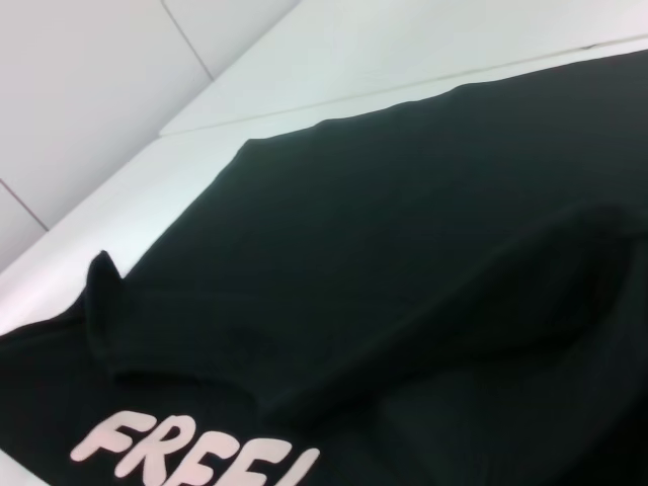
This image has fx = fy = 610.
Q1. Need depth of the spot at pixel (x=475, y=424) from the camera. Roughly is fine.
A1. 28cm

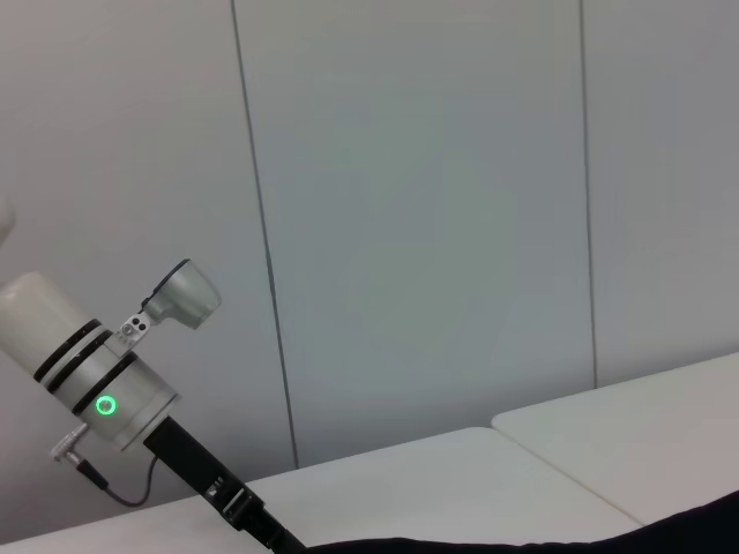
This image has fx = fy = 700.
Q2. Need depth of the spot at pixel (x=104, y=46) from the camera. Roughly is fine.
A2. 67cm

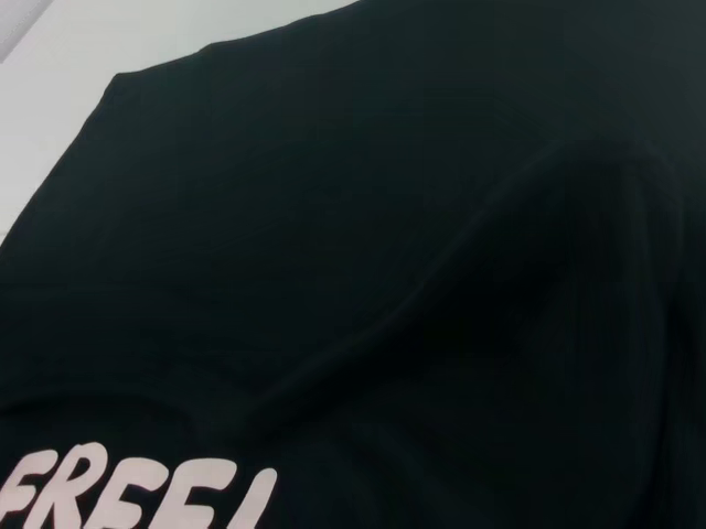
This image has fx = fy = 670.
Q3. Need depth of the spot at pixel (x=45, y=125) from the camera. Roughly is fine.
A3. 68cm

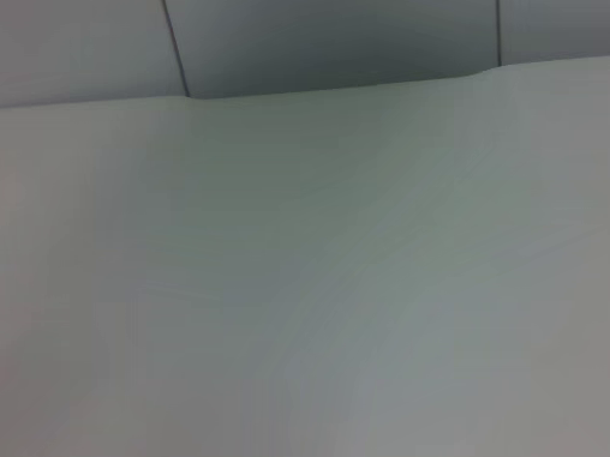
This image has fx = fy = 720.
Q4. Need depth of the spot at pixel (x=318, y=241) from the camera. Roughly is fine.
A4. 56cm

